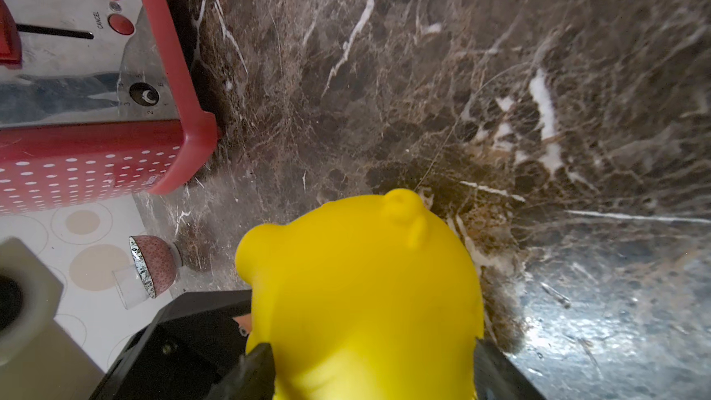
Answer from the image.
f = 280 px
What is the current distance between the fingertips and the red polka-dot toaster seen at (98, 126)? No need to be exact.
Approximately 27 centimetres.
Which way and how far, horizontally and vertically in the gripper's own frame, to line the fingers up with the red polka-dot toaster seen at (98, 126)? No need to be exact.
Left 22 centimetres; up 4 centimetres.
